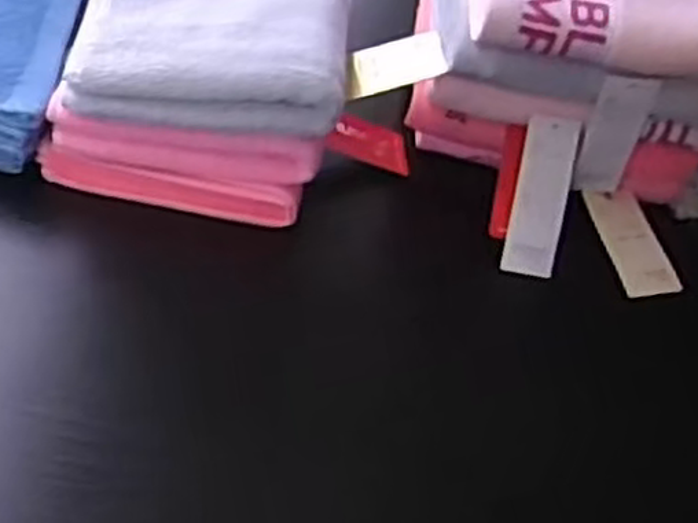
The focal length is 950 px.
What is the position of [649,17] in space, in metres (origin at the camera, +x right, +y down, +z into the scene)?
(0.165, -0.137, 0.566)

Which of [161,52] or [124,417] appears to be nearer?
[161,52]

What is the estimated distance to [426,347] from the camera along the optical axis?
0.722 m

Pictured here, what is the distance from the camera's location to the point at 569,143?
61.0 centimetres

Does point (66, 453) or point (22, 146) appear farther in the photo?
point (66, 453)

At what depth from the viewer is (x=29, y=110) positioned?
0.547 meters

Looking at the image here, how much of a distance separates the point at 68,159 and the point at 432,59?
23.2 cm

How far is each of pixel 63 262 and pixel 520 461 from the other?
41.2 cm

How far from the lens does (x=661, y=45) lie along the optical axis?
0.553m

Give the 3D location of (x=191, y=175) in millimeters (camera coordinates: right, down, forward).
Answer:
(-98, -54, 580)

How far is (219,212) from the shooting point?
592 millimetres

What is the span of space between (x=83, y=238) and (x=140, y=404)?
154mm

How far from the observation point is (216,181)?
0.581 meters

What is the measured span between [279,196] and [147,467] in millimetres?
347

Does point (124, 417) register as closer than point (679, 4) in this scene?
No

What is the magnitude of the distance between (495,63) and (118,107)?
0.721ft

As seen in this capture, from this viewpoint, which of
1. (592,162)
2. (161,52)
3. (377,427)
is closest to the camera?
(161,52)

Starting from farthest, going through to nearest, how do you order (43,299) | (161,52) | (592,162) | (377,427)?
(43,299)
(377,427)
(592,162)
(161,52)

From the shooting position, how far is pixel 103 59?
544 millimetres

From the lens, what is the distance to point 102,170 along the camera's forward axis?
582 millimetres

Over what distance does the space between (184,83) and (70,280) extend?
1.052ft

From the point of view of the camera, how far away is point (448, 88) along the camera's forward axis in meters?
0.617

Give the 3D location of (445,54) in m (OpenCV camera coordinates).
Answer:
(0.056, -0.125, 0.588)
